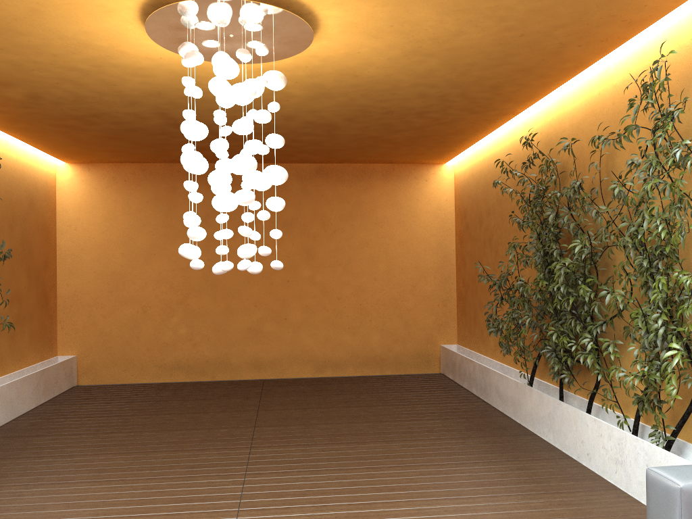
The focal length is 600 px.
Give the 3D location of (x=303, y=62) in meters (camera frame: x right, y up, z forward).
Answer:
(-0.31, 1.43, 4.35)

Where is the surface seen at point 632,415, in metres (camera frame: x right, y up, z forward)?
(2.04, -1.11, 4.26)

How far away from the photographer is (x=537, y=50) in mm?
4180

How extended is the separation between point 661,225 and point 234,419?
14.1 feet

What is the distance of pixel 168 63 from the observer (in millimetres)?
4328

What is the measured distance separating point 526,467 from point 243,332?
189 inches

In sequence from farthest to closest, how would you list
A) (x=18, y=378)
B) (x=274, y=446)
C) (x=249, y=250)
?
(x=18, y=378) → (x=274, y=446) → (x=249, y=250)

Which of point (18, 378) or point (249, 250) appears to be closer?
point (249, 250)

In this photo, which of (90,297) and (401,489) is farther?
(90,297)

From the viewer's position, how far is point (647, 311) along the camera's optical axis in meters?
3.69

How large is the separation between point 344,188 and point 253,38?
4.81 m

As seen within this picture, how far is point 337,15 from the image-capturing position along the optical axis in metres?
3.56

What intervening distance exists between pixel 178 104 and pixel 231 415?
3.12 metres

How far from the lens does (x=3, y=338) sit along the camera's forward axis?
6522 millimetres

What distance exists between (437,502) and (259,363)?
15.9 feet

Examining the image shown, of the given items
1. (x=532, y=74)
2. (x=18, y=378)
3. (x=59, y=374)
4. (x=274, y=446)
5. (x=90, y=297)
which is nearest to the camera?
(x=532, y=74)

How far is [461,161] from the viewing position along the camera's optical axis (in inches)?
326

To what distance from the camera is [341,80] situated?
4780 mm

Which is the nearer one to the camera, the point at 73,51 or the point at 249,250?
the point at 249,250

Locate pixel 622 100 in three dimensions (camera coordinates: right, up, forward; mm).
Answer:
(1998, 1149, 4326)

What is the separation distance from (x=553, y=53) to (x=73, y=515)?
4395 millimetres

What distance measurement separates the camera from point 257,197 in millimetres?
8350

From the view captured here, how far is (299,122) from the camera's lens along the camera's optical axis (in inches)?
240
